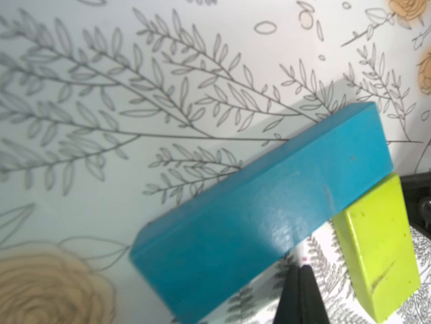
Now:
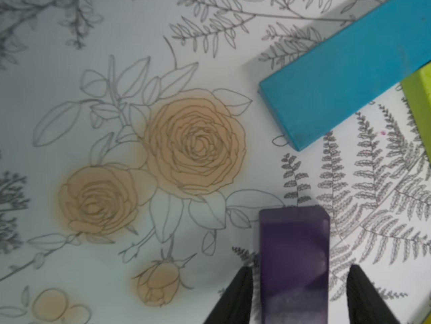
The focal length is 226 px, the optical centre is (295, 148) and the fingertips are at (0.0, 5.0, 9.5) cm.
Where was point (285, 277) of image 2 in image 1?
out of view
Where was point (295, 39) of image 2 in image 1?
[200, 163]
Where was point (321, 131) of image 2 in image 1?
[223, 300]
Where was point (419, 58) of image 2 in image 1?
[347, 197]
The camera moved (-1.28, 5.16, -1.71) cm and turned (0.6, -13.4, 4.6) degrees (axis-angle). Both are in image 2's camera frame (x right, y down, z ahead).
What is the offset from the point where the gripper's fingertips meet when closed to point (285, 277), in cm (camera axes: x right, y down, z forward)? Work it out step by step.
Match in image 1: out of view, so can't triangulate
Depth by eye ≈ 8.9 cm
Right of the camera ≈ -0.4 cm
Down from the camera ≈ 4.8 cm
Offset = (right, down, depth) - fingertips = (-0.4, 4.8, 8.9) - (0.0, 5.0, 9.5) = (-0.4, -0.2, -0.6) cm
Is that point where the fingertips would close? yes
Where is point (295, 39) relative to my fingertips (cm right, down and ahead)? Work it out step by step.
Match in image 1: (200, 163)
Lens distortion: small
With the camera's turn undone = (200, 163) rotated by (-0.6, 13.4, -4.6) degrees = (259, 169)
Parallax in y = 169 - 39 = 130 px
Pixels from centre = 169 - 148 = 21 px
Depth = (focal length × move down - pixels from centre × move ahead) / parallax = (226 × 5.16 - 21 × (-1.71)) / 130 = (1166.16 - (-35.91)) / 130 = 1202.07 / 130 = 9.2 cm
Right of the camera ≈ 0.0 cm
Down from the camera ≈ -4.2 cm
Offset = (right, down, depth) - fingertips = (0.0, -4.2, 9.2) - (0.0, 5.0, 9.5) = (0.0, -9.2, -0.3) cm
Is that point where the fingertips would close? no
